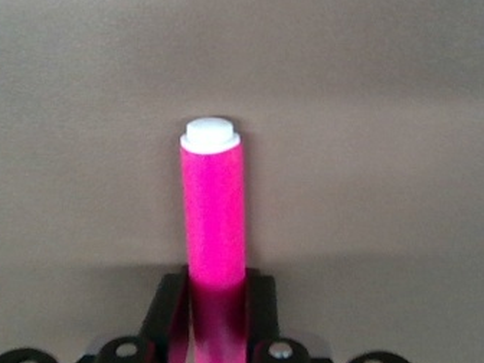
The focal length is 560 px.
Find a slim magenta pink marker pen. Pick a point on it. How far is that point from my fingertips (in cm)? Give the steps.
Where the fingertips would meet: at (221, 311), depth ≈ 16.4 cm
Slim magenta pink marker pen: at (212, 146), depth ≈ 13.8 cm
Ahead = object depth − fingertip depth = 13.8 − 16.4 = -2.6 cm
Right of the fingertips ≈ -0.1 cm
Down from the fingertips ≈ -5.1 cm
Total distance = √(ahead² + right² + down²) = √((-2.6)² + (-0.1)² + (-5.1)²) = 5.7 cm
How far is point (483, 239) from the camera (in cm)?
15.7
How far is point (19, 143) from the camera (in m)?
0.153
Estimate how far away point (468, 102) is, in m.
0.146
